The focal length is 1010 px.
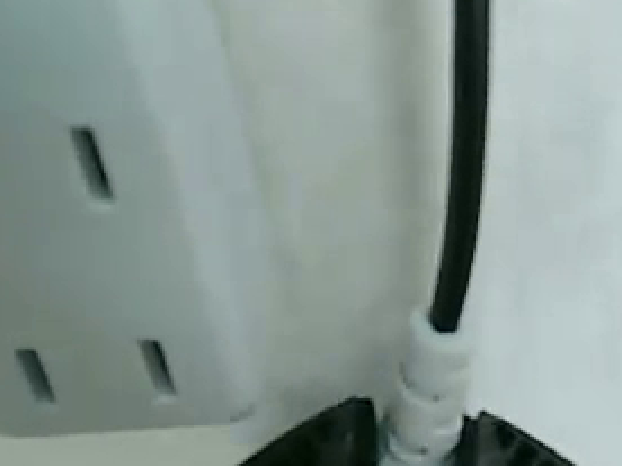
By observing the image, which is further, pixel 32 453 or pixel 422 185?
pixel 32 453

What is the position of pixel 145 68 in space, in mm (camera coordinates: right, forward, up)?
(-14, 93, 14)

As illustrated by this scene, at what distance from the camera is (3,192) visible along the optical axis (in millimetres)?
101

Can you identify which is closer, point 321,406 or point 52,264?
point 52,264

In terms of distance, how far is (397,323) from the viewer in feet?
0.41

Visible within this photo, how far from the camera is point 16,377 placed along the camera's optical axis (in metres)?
0.11

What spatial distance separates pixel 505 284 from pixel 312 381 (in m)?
0.03

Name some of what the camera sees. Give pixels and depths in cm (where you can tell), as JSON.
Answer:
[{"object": "thin black cord", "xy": [463, 48]}, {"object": "white rectangular plastic outlet block", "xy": [64, 160], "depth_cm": 9.8}]

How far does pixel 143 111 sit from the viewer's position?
0.10 metres

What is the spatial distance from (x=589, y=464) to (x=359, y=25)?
6.6cm

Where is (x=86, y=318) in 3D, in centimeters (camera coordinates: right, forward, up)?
(-2.2, 10.7, -0.9)

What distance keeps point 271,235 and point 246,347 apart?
0.01 m

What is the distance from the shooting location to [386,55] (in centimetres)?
10.7

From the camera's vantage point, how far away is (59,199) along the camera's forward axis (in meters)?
0.10

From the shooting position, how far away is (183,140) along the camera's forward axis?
0.324 feet

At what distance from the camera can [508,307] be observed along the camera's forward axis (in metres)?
0.12

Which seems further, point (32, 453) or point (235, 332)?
point (32, 453)

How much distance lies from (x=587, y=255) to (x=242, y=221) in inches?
1.54
